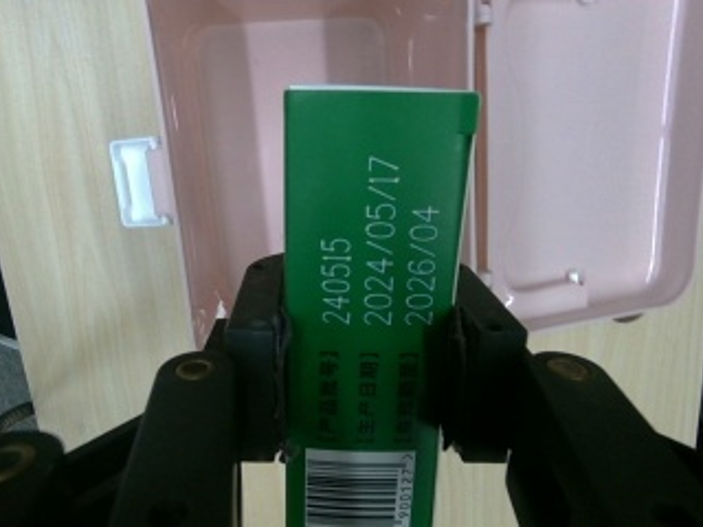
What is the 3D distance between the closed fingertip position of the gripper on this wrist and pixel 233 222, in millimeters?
267

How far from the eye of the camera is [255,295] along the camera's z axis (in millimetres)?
85

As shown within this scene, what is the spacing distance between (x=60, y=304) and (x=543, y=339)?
40.5cm

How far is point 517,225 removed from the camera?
0.30 m

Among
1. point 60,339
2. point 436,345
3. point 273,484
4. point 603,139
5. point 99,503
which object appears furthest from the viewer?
point 273,484

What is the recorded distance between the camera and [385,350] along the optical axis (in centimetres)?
8.1

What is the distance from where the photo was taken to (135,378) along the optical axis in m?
0.37

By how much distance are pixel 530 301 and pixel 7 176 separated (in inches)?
14.51

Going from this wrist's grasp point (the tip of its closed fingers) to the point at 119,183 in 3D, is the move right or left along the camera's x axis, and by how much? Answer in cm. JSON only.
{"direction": "left", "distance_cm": 12.2}

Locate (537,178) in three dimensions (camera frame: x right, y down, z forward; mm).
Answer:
(113, -52, 304)

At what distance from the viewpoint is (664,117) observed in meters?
0.32

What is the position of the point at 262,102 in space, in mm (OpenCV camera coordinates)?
(-66, -119, 347)

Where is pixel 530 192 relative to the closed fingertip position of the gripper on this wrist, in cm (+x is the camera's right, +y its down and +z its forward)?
(11.0, -5.0, 19.1)

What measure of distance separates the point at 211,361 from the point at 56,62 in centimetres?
33.9

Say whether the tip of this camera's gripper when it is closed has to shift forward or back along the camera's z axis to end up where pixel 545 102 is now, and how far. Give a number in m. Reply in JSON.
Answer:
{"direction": "forward", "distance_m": 0.182}

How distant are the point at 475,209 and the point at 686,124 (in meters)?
0.15

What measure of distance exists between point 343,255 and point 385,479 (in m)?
0.04

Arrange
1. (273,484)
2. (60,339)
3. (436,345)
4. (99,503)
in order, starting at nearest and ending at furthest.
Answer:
(99,503), (436,345), (60,339), (273,484)

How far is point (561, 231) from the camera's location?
0.32 m

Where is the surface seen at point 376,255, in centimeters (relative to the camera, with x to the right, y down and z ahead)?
(0.4, -0.1, 7.7)

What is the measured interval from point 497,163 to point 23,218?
0.33 metres

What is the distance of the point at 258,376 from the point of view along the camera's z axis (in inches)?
3.00

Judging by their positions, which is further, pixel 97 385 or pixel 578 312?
pixel 97 385

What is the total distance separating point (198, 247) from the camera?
36.0 centimetres

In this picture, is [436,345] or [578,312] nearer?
[436,345]

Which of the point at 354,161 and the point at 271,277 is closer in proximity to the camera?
the point at 354,161

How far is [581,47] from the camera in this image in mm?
294
